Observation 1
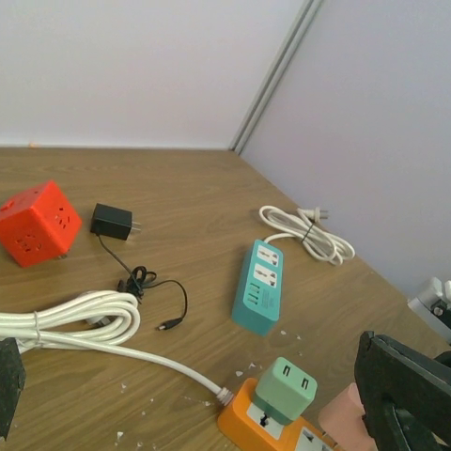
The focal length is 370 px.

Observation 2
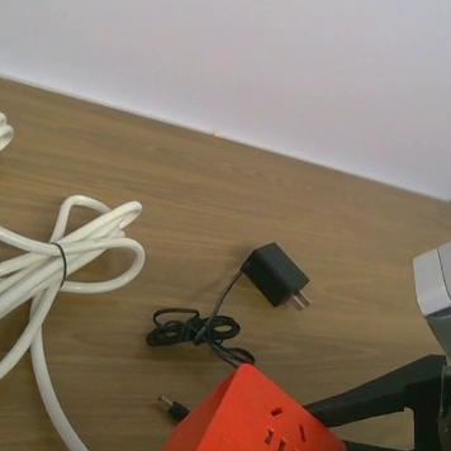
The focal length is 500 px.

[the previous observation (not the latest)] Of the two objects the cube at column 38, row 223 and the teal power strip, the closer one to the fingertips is the cube.
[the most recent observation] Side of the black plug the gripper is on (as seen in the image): left
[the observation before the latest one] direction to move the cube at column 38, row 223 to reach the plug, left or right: right
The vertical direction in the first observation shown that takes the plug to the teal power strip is down.
